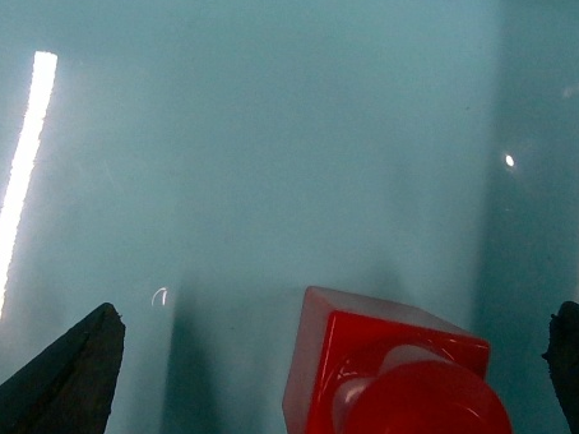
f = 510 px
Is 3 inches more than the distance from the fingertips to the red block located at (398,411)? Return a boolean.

true

